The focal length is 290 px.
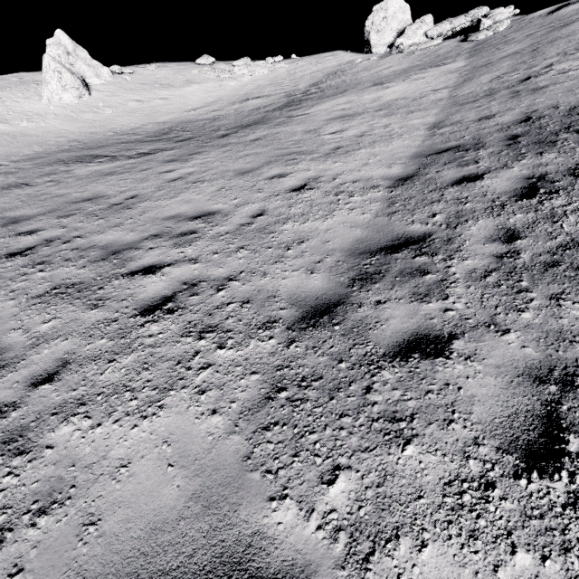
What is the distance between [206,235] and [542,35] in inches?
646

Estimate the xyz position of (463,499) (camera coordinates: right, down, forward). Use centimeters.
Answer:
(111, 134, 184)

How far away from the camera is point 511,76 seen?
9.98 meters

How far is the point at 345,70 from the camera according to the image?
1914cm

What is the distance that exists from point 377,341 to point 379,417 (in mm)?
813

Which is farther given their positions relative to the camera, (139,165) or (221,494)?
(139,165)

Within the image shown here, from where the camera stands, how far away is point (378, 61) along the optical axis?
1830 cm

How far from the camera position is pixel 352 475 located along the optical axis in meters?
2.03

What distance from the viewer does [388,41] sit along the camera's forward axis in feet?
65.5

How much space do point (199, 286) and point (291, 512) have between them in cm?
300

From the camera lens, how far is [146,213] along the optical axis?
21.8ft

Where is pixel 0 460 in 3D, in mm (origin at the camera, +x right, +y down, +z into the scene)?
(-2484, 1466, 2488)

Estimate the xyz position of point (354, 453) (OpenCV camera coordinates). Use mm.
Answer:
(479, 1215, 2143)

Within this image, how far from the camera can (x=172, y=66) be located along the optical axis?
1009 inches

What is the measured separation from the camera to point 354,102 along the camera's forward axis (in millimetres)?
12578

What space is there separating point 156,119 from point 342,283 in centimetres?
1959

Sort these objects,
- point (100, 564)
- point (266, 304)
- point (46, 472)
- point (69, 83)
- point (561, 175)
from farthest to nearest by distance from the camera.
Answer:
point (69, 83) > point (561, 175) > point (266, 304) > point (46, 472) > point (100, 564)

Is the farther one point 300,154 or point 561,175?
point 300,154

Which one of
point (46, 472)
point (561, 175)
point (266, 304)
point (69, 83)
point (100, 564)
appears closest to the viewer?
point (100, 564)

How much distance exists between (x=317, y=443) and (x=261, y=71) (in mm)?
28750

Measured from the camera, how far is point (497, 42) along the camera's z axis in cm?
1334

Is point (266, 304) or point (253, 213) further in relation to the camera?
point (253, 213)

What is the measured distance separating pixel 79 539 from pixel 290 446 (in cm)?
156
